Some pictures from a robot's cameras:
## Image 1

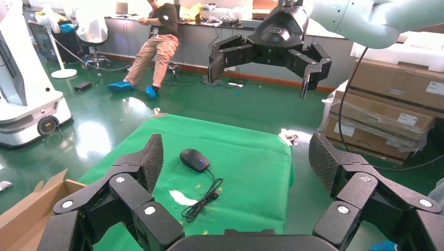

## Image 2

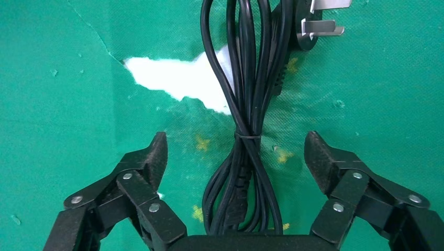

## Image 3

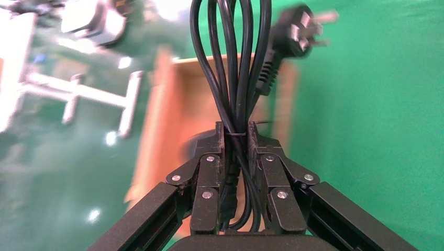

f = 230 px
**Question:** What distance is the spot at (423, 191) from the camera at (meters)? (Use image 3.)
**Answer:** 0.22 meters

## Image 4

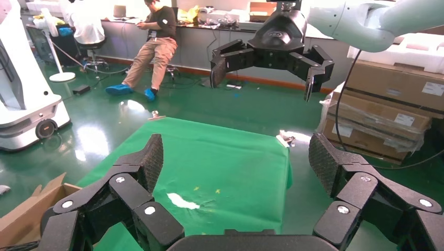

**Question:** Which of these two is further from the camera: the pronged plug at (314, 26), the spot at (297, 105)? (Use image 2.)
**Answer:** the spot at (297, 105)

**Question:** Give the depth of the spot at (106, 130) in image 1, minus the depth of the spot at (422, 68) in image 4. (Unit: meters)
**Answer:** 0.56 meters

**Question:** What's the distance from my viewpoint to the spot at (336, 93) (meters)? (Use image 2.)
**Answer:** 0.16 meters

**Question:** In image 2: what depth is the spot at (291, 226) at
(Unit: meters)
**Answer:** 0.18 meters

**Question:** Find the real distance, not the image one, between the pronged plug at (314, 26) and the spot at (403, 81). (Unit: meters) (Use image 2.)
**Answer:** 0.08 meters

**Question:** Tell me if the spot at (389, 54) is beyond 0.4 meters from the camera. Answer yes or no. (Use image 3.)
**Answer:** no

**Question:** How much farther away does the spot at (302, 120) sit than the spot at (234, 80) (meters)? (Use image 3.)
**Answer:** 0.15 meters

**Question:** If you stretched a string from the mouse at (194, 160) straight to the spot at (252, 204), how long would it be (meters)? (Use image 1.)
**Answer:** 0.22 meters

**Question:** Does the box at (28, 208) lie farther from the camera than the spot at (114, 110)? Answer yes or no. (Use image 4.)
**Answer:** no

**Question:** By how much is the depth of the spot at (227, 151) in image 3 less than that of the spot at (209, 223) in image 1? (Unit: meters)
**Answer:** 0.40 meters

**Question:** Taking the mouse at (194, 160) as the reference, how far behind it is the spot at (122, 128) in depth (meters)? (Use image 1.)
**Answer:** 1.52 meters

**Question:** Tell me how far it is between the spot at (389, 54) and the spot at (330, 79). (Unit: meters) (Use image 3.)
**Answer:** 0.06 meters

